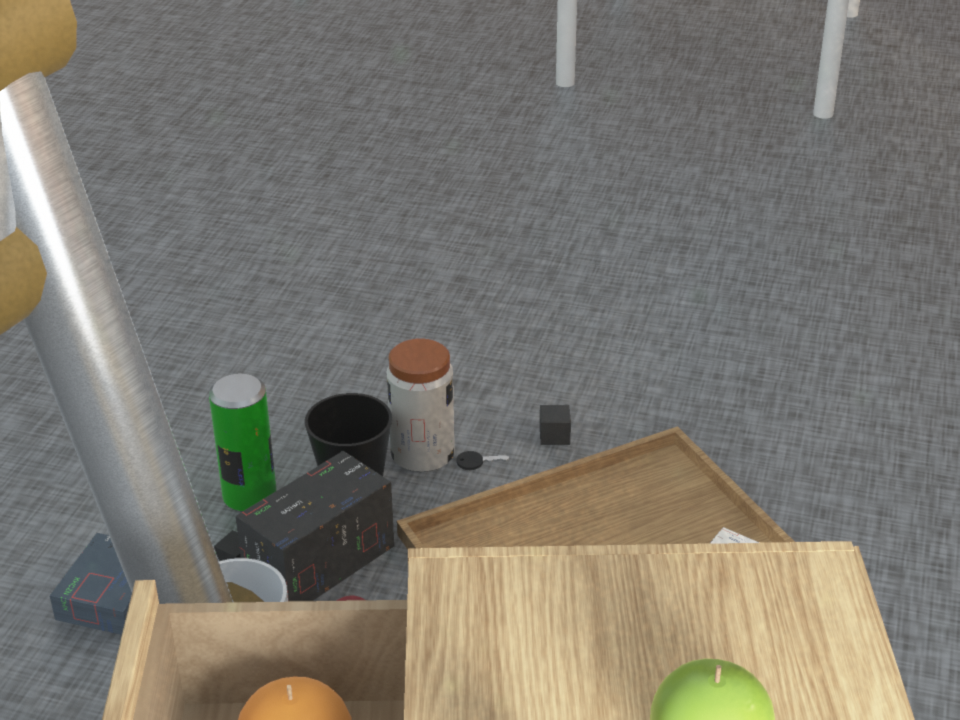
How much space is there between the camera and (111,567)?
1.39m

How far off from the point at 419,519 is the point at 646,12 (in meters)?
1.31

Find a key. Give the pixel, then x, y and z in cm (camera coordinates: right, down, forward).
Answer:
(476, 460), at (-0.4, 10.2, 155.2)

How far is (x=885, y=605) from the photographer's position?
138.4cm

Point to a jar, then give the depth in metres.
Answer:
(421,405), 1.487 metres

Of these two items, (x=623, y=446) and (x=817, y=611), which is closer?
(x=817, y=611)

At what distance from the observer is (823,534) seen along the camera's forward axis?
1.46 metres

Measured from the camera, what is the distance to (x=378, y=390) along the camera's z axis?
1657mm

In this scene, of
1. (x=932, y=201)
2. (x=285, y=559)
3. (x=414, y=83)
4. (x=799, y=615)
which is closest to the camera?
(x=799, y=615)

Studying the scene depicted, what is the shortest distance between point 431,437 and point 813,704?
72.4 centimetres

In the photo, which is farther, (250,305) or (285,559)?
(250,305)

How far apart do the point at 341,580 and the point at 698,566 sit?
1.830 ft

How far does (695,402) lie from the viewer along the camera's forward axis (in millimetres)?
1635

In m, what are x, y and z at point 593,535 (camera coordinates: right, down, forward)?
(0.108, 0.167, 1.459)

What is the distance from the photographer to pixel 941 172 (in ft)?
6.73

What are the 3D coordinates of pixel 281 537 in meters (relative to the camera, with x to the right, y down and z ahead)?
(-0.174, 0.155, 1.343)

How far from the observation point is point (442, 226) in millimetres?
1943

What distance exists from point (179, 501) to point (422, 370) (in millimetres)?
442

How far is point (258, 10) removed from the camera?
2.52 meters
